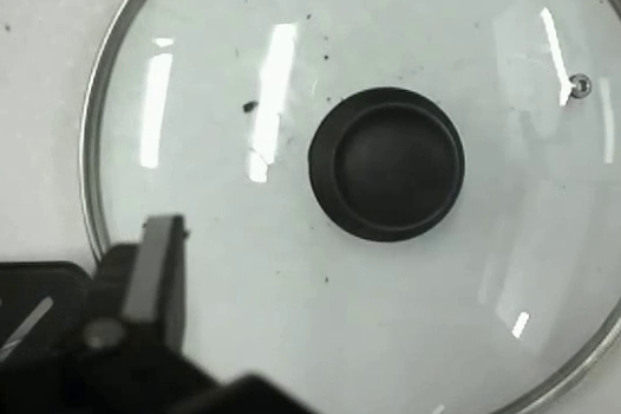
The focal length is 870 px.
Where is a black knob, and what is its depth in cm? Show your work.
Location: (387, 146)
Edge pixels: (308, 164), (463, 164)
Span in the image = 463 - 308 = 155 px
Real span ≈ 6.3 cm
Depth = focal length × real span / span in the image = 870 × 6.3 / 155 = 35.4 cm
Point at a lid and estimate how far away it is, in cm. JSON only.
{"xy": [381, 96], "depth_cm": 35.9}
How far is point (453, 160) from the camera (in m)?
0.355
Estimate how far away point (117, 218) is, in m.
0.387
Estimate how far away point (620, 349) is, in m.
0.393
